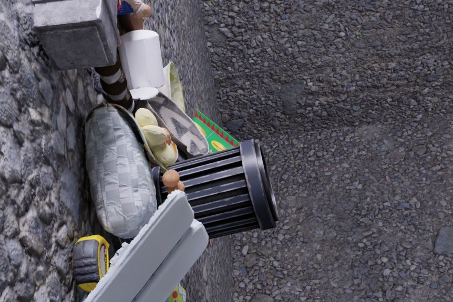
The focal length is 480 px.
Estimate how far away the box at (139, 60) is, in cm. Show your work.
Opposite edges: (137, 30), (146, 99)
True size ≈ 12.2 cm
Size in the image = √((146 - 137)² + (99 - 30)²) = 70 px
Depth = focal length × true size / size in the image = 480 × 12.2 / 70 = 83.7 cm
